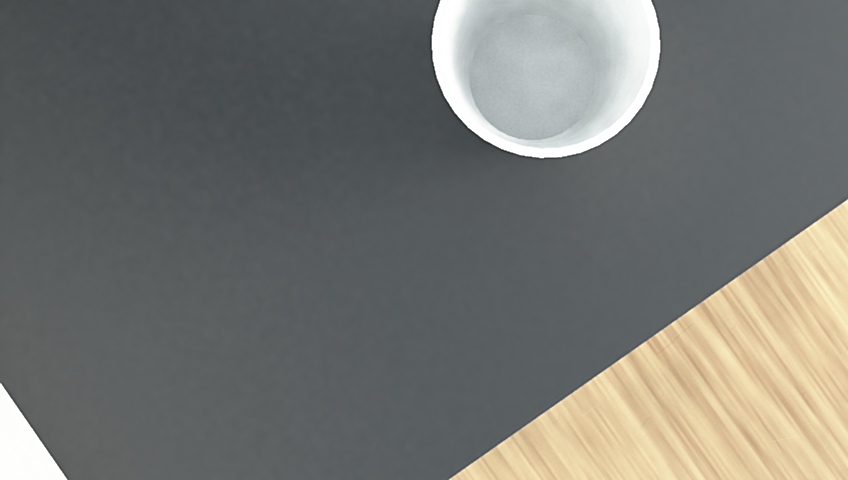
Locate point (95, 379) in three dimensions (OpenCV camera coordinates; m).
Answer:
(-0.131, 0.056, 0.888)

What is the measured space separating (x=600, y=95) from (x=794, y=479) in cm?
75.1

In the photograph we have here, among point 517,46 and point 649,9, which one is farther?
point 517,46

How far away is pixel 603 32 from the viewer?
85.6cm

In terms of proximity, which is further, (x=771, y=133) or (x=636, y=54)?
(x=771, y=133)

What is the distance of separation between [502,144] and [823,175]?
16.9cm

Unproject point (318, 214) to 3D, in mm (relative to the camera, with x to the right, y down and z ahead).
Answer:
(-42, -10, 891)

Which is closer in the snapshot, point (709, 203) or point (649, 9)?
point (649, 9)

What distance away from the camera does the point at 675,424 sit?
1562 mm

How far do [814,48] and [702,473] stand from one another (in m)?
0.710

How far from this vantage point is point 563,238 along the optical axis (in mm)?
890

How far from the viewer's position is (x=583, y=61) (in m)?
0.889

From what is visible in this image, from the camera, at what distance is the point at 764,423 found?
1.562m

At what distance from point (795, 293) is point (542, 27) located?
720mm

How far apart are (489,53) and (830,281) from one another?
2.403 ft

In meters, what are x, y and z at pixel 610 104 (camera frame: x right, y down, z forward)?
(0.070, -0.051, 0.835)

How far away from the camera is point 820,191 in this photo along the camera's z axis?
891 millimetres

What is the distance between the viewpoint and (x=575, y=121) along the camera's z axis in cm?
88.8

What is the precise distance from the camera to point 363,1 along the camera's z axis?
35.21 inches

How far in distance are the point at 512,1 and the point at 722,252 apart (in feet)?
0.432

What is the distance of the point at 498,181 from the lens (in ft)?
2.923
